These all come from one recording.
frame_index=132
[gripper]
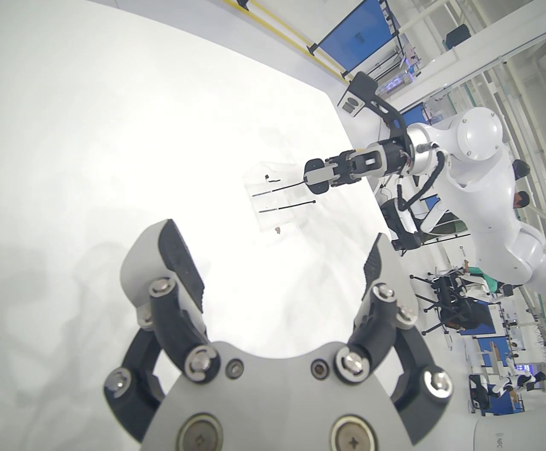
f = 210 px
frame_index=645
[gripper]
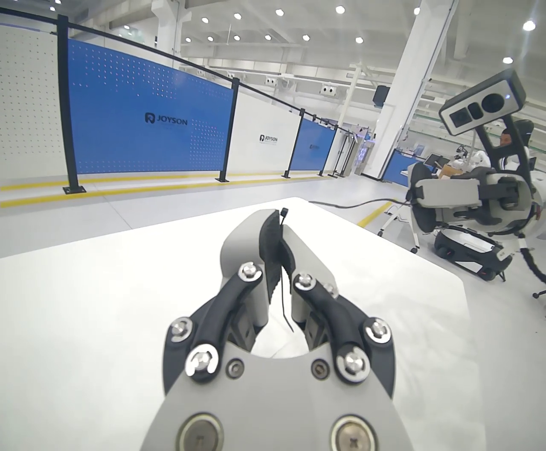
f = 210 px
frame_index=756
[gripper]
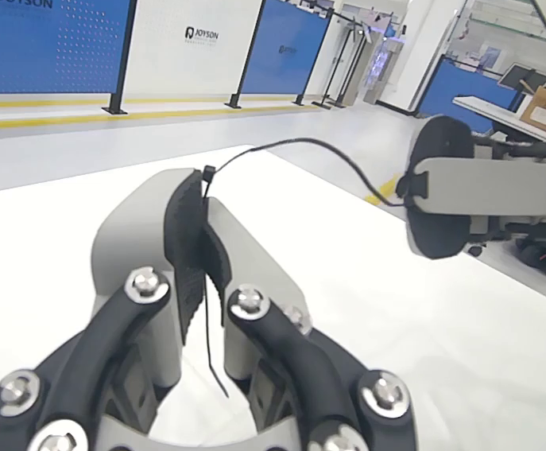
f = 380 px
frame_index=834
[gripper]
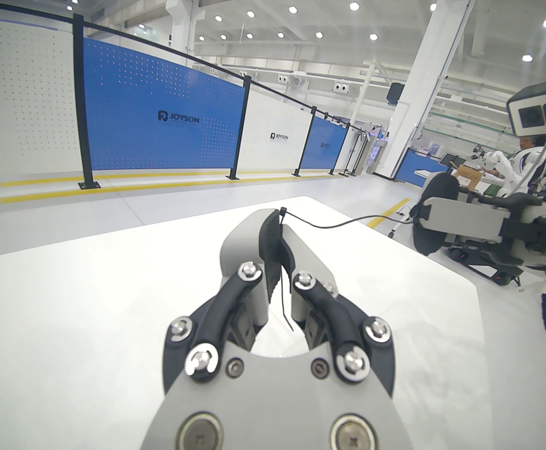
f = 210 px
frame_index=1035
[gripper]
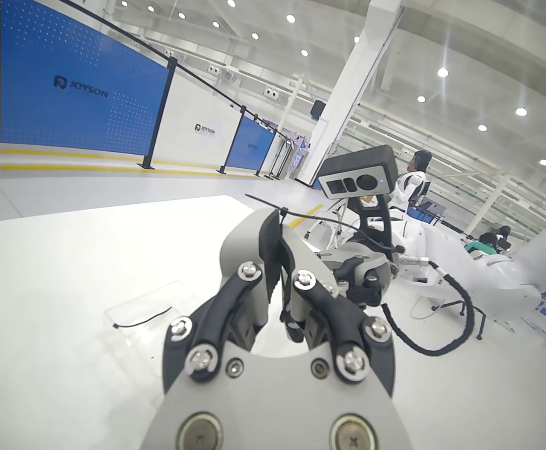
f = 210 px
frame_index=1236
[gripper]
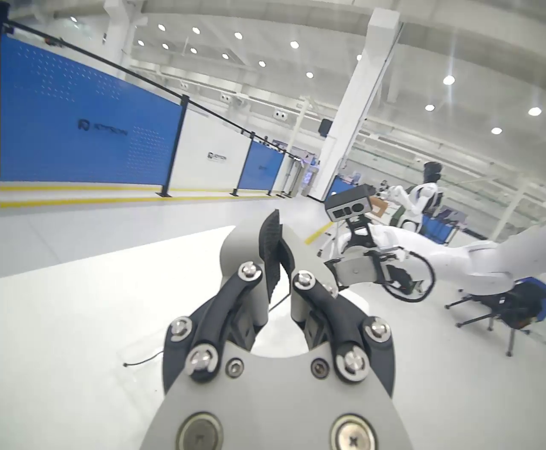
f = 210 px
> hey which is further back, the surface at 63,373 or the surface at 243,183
surface at 243,183
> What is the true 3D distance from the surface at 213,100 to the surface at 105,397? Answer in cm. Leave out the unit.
662.8
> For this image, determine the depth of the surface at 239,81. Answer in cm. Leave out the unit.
539.1
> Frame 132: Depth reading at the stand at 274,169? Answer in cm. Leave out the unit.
37.6
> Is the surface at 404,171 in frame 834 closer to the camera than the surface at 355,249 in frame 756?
No.
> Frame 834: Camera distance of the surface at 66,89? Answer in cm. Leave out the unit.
128.8
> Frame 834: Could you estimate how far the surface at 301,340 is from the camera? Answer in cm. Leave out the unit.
26.8
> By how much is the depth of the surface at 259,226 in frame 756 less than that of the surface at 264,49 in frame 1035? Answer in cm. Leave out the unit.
439.7
